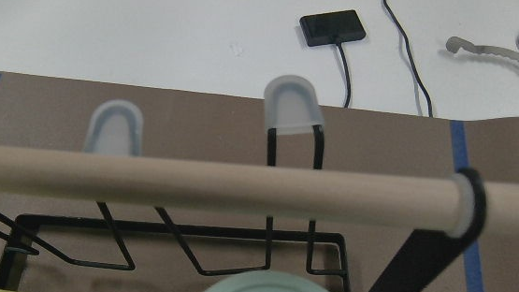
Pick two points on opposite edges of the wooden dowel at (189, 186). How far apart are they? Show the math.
Physical span ≈ 1.3 cm
Edges: (188, 207), (191, 161)
Span in pixels = √((191 - 188)² + (207 - 161)²) = 46 px
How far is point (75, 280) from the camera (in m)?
0.29
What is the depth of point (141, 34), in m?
0.57
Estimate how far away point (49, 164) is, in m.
0.12
